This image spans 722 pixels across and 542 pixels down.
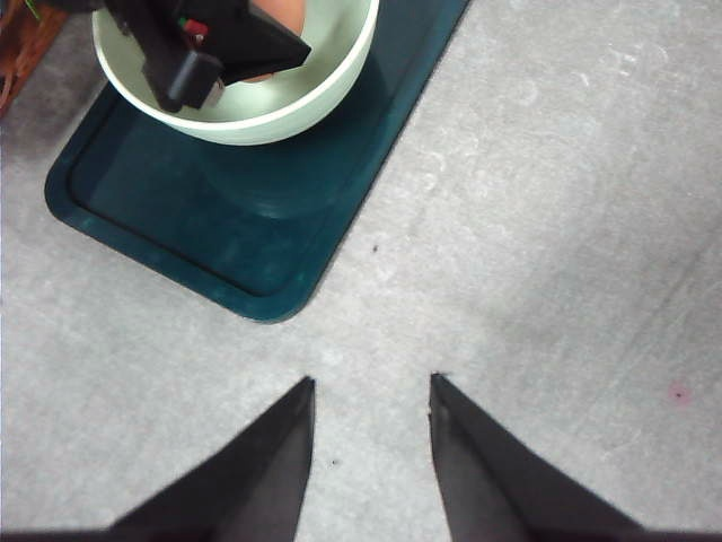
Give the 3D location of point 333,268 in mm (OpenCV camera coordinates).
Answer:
(-19, -1, 264)

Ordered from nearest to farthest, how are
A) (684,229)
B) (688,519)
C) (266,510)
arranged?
(266,510), (688,519), (684,229)

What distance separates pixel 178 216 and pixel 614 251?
22.4cm

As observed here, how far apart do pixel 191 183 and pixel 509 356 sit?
7.43 inches

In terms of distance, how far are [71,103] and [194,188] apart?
0.096 m

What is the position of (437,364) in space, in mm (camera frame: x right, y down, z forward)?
(32, 46, 249)

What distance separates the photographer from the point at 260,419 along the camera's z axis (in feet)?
0.330

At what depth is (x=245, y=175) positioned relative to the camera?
275 millimetres

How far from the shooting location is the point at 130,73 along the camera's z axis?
23.3cm

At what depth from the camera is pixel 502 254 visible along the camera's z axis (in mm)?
258

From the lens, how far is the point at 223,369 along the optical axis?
0.257 m

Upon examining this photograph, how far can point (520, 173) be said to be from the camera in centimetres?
26.6

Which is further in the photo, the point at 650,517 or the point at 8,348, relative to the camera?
the point at 8,348

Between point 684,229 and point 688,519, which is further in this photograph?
point 684,229

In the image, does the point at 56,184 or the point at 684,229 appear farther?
the point at 56,184

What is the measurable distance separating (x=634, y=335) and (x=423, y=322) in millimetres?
100

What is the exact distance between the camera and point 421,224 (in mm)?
265

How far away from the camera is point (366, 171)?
0.268 metres

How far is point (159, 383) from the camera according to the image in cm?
25.8

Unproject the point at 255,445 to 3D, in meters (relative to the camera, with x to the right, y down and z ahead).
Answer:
(-0.020, 0.031, 0.090)

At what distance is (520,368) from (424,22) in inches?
7.65

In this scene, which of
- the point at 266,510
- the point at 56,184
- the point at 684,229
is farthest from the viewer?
the point at 56,184

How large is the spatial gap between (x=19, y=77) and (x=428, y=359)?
11.01 inches
